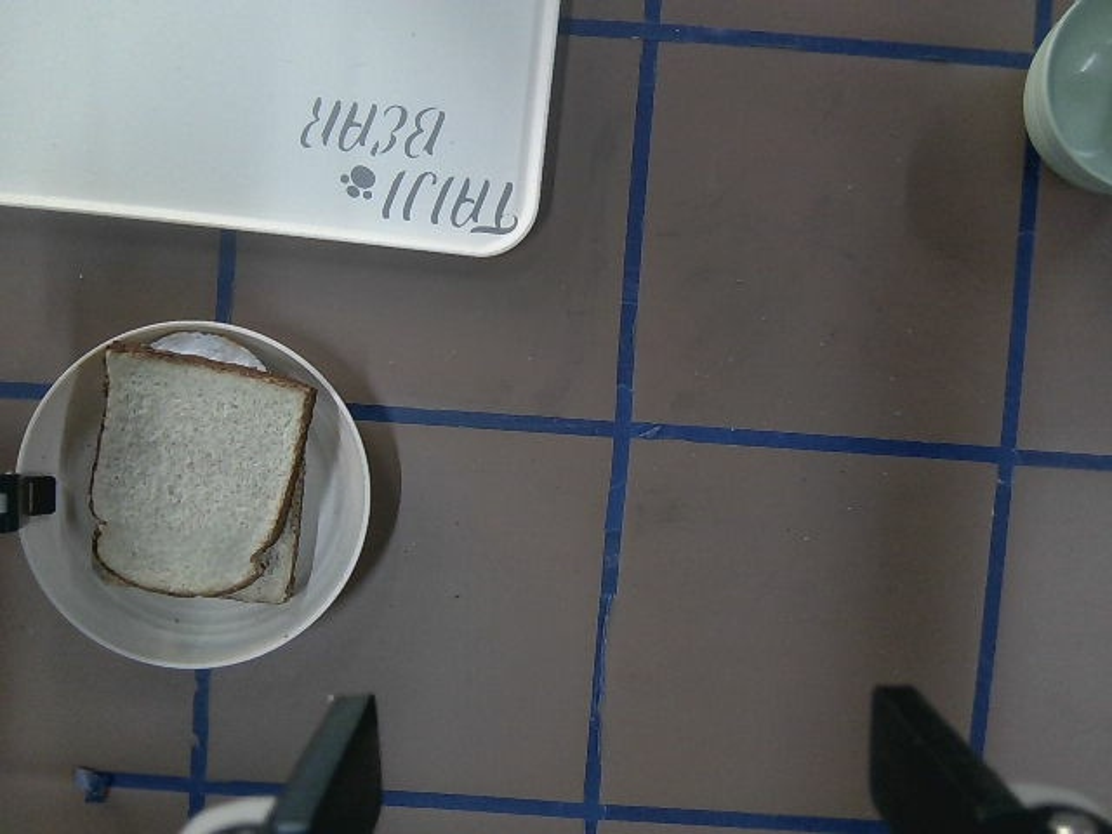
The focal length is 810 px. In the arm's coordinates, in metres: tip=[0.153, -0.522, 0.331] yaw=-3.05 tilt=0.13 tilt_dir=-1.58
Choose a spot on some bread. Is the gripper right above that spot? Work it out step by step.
Bread: pixel (202, 435)
Spot straight below the gripper: (574, 521)
Error right in the picture ≈ -0.205 m
Error up in the picture ≈ 0.057 m
Picture right, in the arm's axes = (cos(yaw), sin(yaw)) = (cos(-3.05), sin(-3.05)) = (-0.996, -0.091)
Picture up, in the arm's axes = (-sin(yaw), cos(yaw)) = (0.091, -0.996)
Move = error right · picture right + error up · picture up = -0.205 · (-0.996, -0.091) + 0.057 · (0.091, -0.996) = (0.209, -0.038) m
Goal = tip + move = (0.153, -0.522) + (0.209, -0.038) = (0.362, -0.560) m
Length of the move = √(0.209² + (-0.038)²) = 0.212 m
Lined up (within 0.02 m)? 0.212 ≥ 0.02, so no
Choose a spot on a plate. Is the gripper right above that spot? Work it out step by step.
Plate: pixel (157, 629)
Spot straight below the gripper: (574, 521)
Error right in the picture ≈ -0.256 m
Error up in the picture ≈ -0.061 m
Picture right, in the arm's axes = (cos(yaw), sin(yaw)) = (cos(-3.05), sin(-3.05)) = (-0.996, -0.091)
Picture up, in the arm's axes = (-sin(yaw), cos(yaw)) = (0.091, -0.996)
Move = error right · picture right + error up · picture up = -0.256 · (-0.996, -0.091) + (-0.061) · (0.091, -0.996) = (0.249, 0.084) m
Goal = tip + move = (0.153, -0.522) + (0.249, 0.084) = (0.402, -0.438) m
Length of the move = √(0.249² + 0.084²) = 0.263 m
Lined up (within 0.02 m)? 0.263 ≥ 0.02, so no
